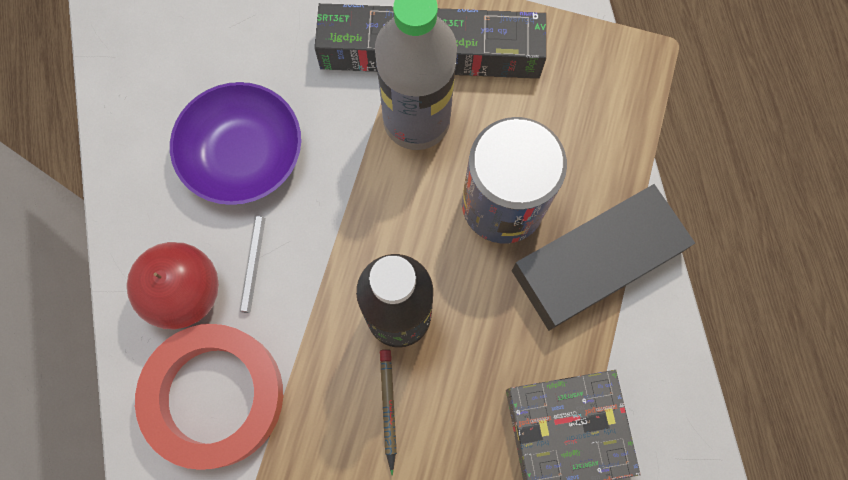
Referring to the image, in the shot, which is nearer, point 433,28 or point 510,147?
point 433,28

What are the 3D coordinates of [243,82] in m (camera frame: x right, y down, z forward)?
(-0.162, -0.141, 0.663)

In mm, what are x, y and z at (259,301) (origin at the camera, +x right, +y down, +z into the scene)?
(-142, 53, 639)

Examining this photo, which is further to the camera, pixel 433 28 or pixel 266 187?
pixel 266 187

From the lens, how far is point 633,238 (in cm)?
61.9

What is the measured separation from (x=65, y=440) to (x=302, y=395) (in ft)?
2.13

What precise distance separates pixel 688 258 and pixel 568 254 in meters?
1.10

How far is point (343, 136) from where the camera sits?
67.8 cm

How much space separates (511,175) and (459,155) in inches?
5.08

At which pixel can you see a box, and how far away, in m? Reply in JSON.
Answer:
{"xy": [473, 30], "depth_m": 0.660}

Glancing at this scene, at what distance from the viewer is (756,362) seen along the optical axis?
1559mm

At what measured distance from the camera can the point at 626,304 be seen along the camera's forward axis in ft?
2.10

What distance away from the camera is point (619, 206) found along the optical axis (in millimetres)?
626

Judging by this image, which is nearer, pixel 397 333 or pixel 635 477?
pixel 397 333

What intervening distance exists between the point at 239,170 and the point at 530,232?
26.5 cm

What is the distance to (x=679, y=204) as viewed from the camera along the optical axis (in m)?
1.65

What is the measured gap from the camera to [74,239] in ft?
4.08

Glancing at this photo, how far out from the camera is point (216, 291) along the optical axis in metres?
0.61
